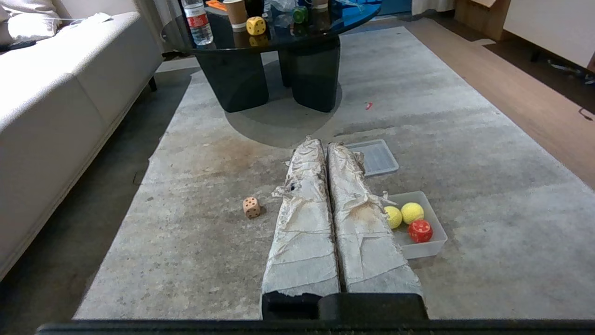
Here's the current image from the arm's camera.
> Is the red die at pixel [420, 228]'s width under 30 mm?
no
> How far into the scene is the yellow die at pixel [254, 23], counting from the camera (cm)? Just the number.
102
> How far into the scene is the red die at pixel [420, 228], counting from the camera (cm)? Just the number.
82
